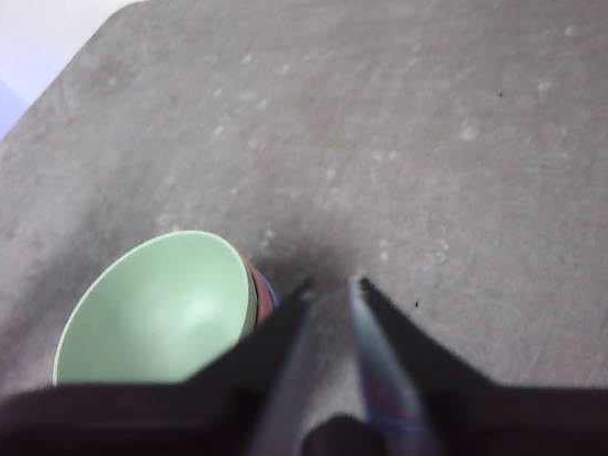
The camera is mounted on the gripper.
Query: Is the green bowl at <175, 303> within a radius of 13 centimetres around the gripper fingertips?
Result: nope
